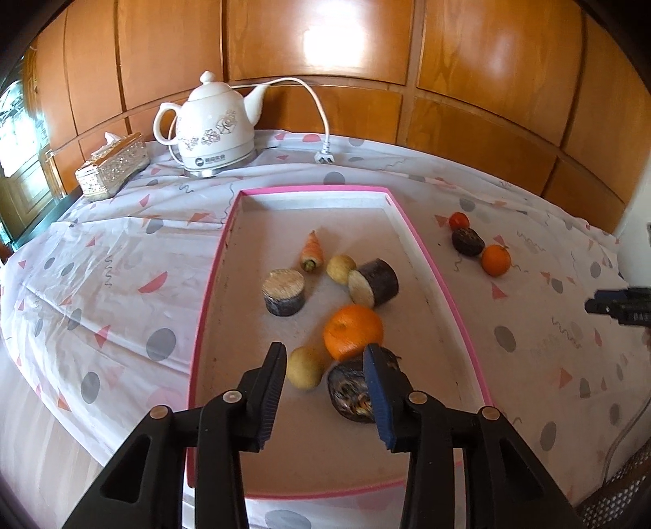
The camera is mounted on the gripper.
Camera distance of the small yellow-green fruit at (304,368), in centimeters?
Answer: roughly 14.7 cm
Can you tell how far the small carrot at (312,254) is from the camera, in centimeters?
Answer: roughly 21.5 cm
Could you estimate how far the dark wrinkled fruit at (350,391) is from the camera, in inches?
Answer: roughly 5.1 in
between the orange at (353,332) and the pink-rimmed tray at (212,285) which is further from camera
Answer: the pink-rimmed tray
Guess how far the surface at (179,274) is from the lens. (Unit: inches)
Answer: roughly 8.9 in
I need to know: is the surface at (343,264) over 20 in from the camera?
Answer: no
